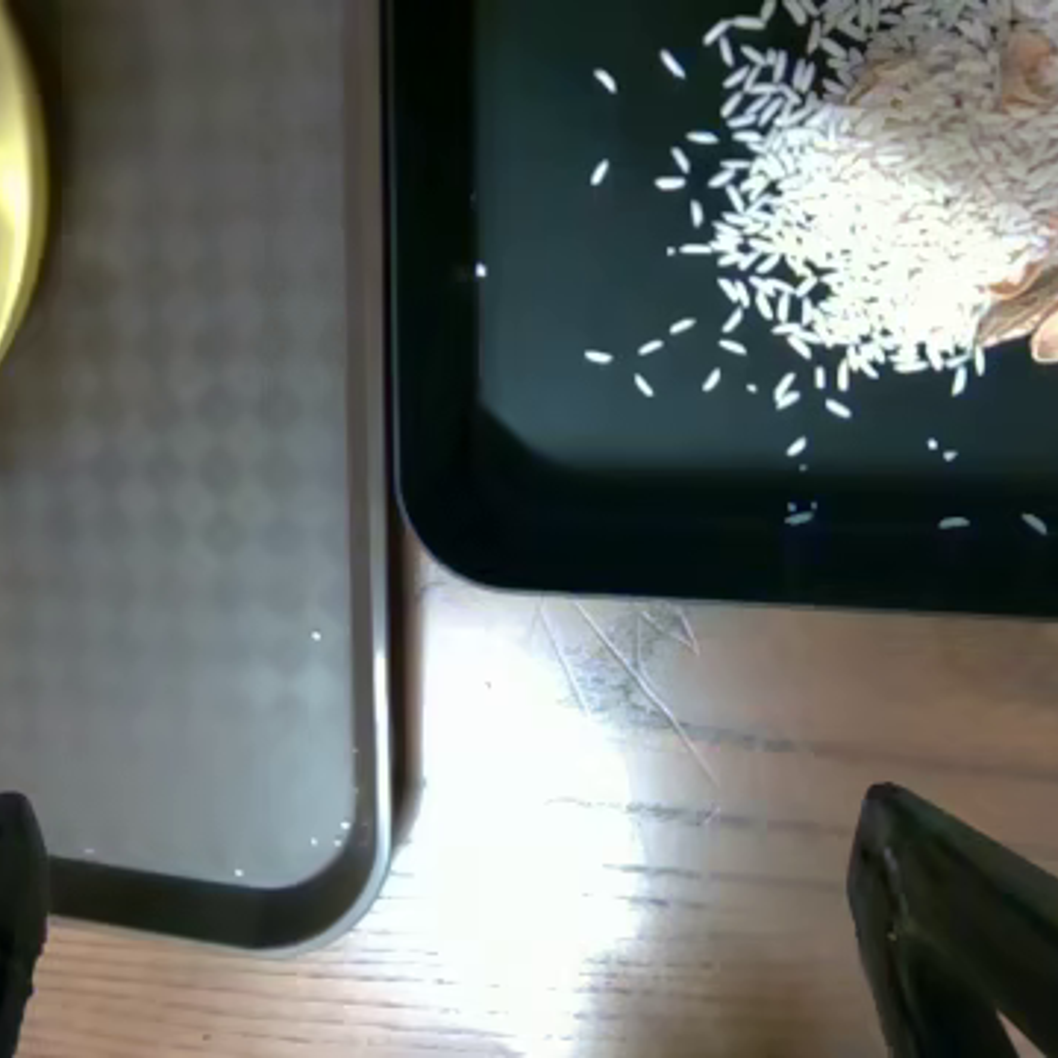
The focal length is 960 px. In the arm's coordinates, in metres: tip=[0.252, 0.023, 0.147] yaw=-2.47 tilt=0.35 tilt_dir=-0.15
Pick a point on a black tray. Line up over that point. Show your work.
Black tray: pixel (577, 486)
Going straight down, the gripper lands at: (563, 588)
Offset right in the image ≈ -0.001 m
Offset up in the image ≈ 0.018 m
Image right, in the arm's axes = (cos(yaw), sin(yaw)) = (cos(-2.47), sin(-2.47)) = (-0.783, -0.622)
Image up, in the arm's axes = (-sin(yaw), cos(yaw)) = (0.622, -0.783)
Move = offset right * image right + offset up * image up = -0.001 * (-0.783, -0.622) + 0.018 * (0.622, -0.783) = (0.012, -0.013) m
New position = tip + move = (0.252, 0.023) + (0.012, -0.013) = (0.264, 0.010) m
Distance to move = sqrt(0.012^2 + (-0.013)^2) = 0.018 m
Lined up already (within 0.02 m)? 0.018 < 0.02, so yes
